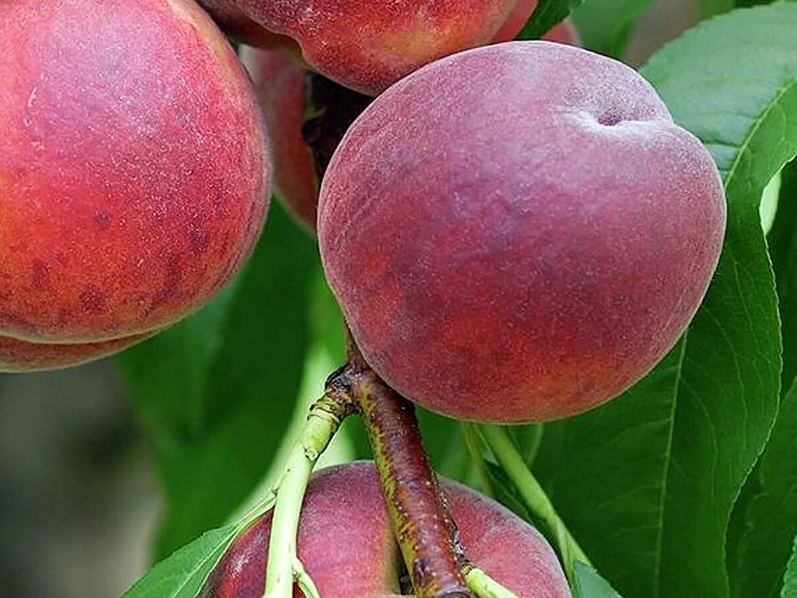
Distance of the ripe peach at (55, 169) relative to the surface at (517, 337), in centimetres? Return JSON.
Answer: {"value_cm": 7.8}
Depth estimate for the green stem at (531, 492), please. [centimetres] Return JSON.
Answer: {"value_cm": 42.9}
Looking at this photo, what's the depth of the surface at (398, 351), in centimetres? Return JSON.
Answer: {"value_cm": 38.6}
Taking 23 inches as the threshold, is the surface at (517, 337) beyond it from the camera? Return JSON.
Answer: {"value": false}
